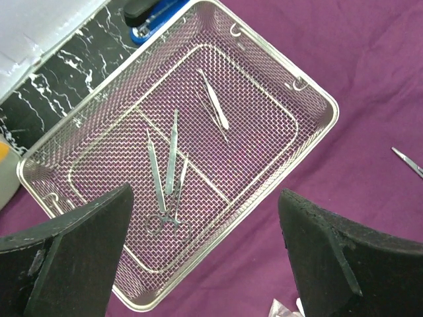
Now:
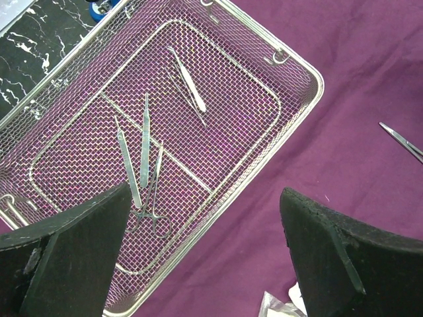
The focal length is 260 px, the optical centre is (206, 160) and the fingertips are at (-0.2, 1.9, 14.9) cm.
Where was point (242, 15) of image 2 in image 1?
[266, 45]
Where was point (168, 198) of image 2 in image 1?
[190, 205]
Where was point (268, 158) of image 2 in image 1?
[284, 175]
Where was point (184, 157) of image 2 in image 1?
[206, 169]
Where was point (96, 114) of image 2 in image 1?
[130, 126]
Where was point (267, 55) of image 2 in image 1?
[287, 81]
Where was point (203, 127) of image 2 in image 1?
[225, 142]
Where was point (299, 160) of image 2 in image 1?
[312, 179]
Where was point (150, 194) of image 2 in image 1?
[174, 200]
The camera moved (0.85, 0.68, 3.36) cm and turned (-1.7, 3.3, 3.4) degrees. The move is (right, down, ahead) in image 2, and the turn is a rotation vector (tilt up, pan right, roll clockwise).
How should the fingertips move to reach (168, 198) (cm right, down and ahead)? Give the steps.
Match in image 1: (190, 205)
Lens distortion: small
Corrected for the turn = (190, 205) rotated by (1.7, -3.3, -3.4) degrees = (177, 199)
Shift in x = 177 − 168 = 9 px, too small to triangulate
Depth ≈ 33.7 cm
Right of the camera = (x − centre x) × depth / focal length = (168 − 206) × 33.7 / 260 = -4.9 cm
Down from the camera = (y − centre y) × depth / focal length = (198 − 160) × 33.7 / 260 = 4.9 cm
From the fingertips = (right, down, depth) − fingertips = (-4.9, 4.9, 33.7) − (-0.2, 1.9, 14.9) = (-4.7, 3.0, 18.8) cm
Would the fingertips close on that exact spot? no
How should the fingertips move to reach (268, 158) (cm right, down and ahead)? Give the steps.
Match in image 1: (284, 175)
Lens distortion: small
Corrected for the turn = (284, 175) rotated by (1.7, -3.3, -3.4) degrees = (268, 163)
Shift in y = 163 − 158 = 5 px, too small to triangulate
Depth ≈ 27.6 cm
Right of the camera = (x − centre x) × depth / focal length = (268 − 206) × 27.6 / 260 = 6.6 cm
Down from the camera = (y − centre y) × depth / focal length = (158 − 160) × 27.6 / 260 = -0.2 cm
From the fingertips = (right, down, depth) − fingertips = (6.6, -0.2, 27.6) − (-0.2, 1.9, 14.9) = (6.8, -2.1, 12.7) cm
Would the fingertips close on that exact spot? no
